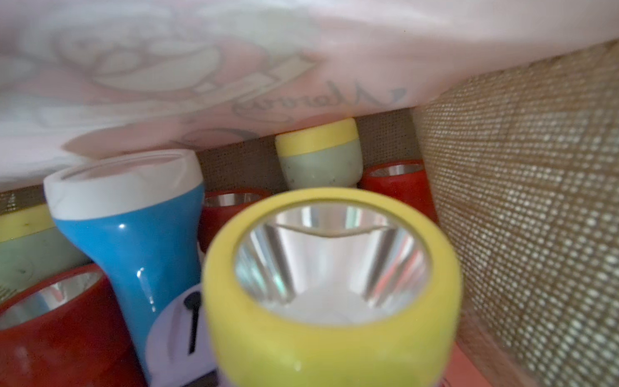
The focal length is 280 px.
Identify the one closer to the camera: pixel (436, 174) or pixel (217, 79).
Pixel (217, 79)
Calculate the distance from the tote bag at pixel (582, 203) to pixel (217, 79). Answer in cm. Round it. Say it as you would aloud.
Nine centimetres
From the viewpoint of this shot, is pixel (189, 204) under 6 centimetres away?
Nope
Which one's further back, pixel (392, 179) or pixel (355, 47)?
Pixel (392, 179)
